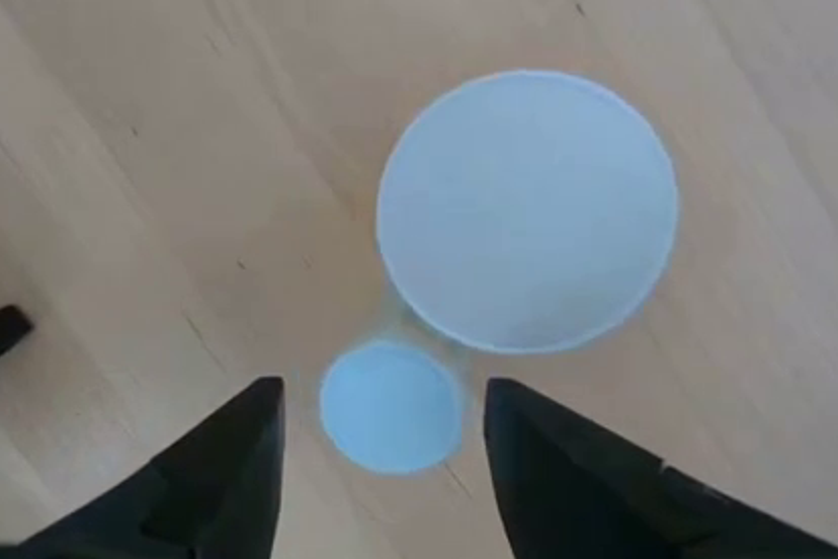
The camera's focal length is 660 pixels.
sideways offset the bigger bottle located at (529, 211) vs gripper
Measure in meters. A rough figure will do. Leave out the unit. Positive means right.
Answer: +0.02
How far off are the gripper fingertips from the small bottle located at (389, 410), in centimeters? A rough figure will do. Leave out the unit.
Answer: 1
